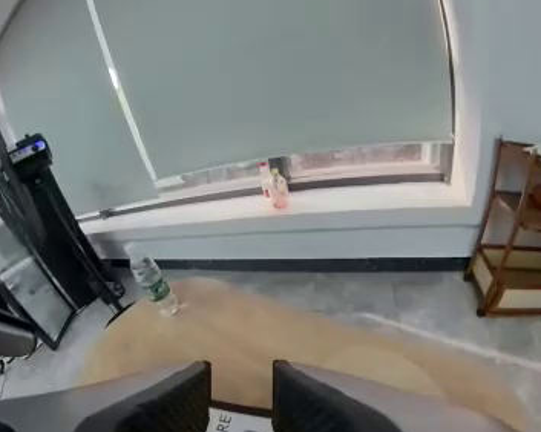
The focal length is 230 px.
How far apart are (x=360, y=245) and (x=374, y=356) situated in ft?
2.868

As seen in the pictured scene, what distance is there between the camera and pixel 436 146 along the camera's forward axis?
4.085 feet

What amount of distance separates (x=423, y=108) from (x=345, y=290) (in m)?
1.038

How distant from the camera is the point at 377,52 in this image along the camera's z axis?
1.009 meters

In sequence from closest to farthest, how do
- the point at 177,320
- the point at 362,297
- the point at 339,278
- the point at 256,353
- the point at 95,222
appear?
the point at 256,353 < the point at 177,320 < the point at 362,297 < the point at 339,278 < the point at 95,222

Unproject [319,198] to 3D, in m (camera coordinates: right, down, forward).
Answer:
(0.281, -0.102, 1.345)

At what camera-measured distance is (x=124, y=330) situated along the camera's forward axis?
1.892ft

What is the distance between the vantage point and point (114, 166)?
1.656 metres

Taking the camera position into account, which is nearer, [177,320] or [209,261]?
[177,320]

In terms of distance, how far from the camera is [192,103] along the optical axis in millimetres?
1307

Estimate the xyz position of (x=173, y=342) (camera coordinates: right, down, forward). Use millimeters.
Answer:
(-246, 330, 516)

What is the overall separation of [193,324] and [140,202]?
5.309ft

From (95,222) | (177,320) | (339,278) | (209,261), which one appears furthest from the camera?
(95,222)

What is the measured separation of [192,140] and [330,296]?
4.116ft

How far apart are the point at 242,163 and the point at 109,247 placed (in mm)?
1461

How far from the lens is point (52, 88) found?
4.564ft

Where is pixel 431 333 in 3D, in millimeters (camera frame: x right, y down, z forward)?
(750, 503, 893)

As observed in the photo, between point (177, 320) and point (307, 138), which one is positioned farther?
point (307, 138)

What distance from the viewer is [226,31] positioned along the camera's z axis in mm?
1082

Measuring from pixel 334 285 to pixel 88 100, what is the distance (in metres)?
2.214

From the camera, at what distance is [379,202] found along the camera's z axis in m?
1.173

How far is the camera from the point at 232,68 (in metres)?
1.173

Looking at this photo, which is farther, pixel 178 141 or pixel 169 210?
pixel 169 210
